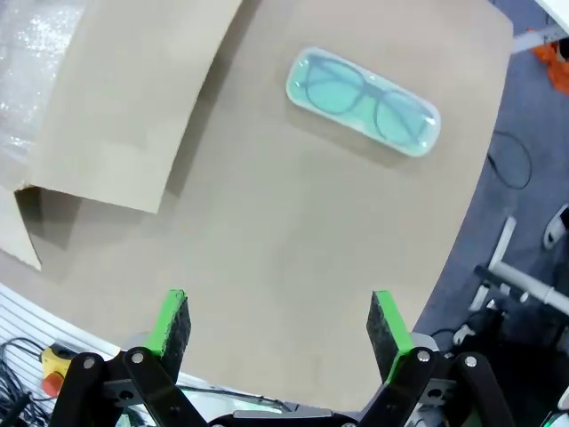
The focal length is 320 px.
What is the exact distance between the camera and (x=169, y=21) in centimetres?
22.8

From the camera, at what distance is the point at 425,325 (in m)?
1.35

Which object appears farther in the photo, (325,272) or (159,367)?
(325,272)

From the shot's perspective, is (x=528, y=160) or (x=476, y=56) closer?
(x=476, y=56)

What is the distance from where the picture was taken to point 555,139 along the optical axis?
124.0 cm

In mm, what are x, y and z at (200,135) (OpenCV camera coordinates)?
(-85, -84, 309)

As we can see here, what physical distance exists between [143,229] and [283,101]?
19.8cm

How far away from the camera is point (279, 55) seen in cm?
29.9

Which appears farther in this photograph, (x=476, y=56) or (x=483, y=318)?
(x=483, y=318)

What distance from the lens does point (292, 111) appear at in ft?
1.02

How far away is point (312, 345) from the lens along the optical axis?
360mm

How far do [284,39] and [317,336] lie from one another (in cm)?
33.0

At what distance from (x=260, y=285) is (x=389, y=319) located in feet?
0.79

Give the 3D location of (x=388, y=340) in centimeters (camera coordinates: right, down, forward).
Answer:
(3.8, 4.5, 10.9)

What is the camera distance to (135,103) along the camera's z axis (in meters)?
0.24

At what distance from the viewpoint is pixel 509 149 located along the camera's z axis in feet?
4.04

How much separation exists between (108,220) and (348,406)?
0.39 metres

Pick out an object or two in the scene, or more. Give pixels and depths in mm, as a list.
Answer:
- teal-green-framed case [364,100]: 287 mm
